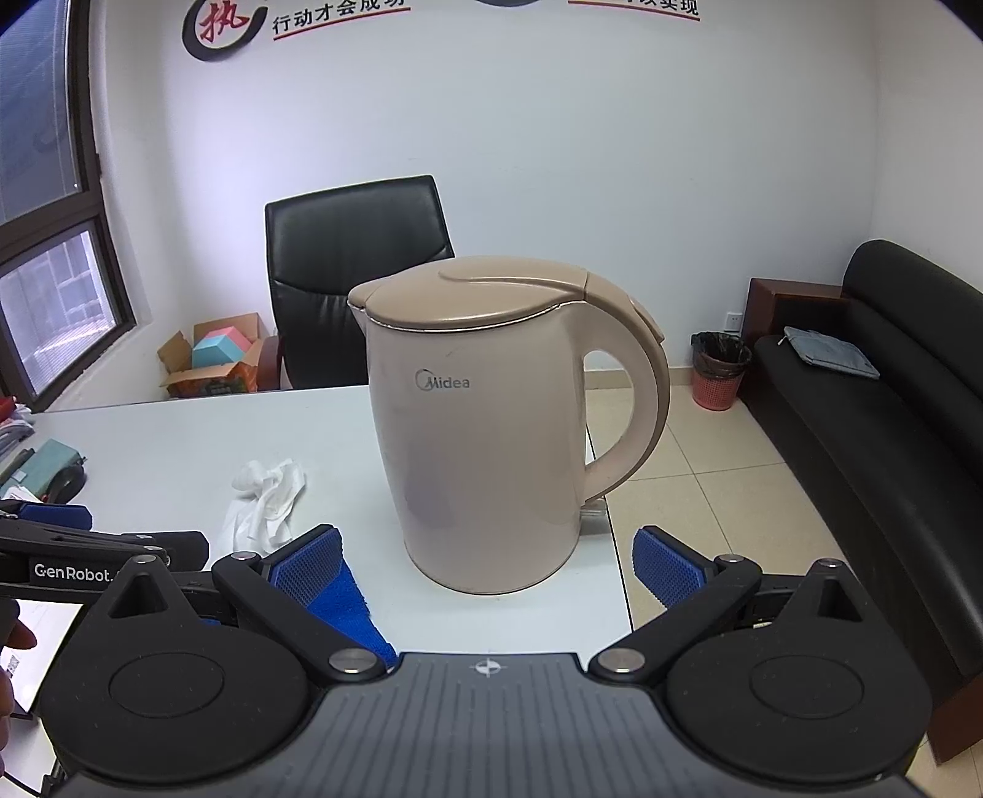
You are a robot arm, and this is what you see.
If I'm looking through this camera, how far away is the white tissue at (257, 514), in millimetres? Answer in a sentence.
Measured from the camera, the white tissue at (257, 514) is 388 millimetres away.

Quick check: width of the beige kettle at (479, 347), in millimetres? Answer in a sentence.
Measured across, the beige kettle at (479, 347) comes to 196 millimetres.

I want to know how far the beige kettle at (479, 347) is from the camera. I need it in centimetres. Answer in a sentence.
The z-distance from the camera to the beige kettle at (479, 347) is 23.5 centimetres.

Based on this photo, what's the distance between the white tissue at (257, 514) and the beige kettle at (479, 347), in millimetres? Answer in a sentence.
The 3D distance between the white tissue at (257, 514) and the beige kettle at (479, 347) comes to 292 millimetres.

